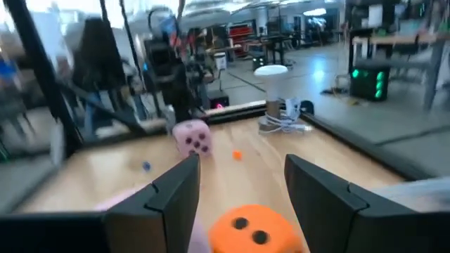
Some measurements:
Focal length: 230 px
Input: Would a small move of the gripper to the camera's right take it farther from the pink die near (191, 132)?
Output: yes
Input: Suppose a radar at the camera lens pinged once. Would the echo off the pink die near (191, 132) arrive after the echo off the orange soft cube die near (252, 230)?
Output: yes
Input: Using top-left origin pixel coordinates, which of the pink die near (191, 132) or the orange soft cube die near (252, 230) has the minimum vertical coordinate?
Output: the pink die
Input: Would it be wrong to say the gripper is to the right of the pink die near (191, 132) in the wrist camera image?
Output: no
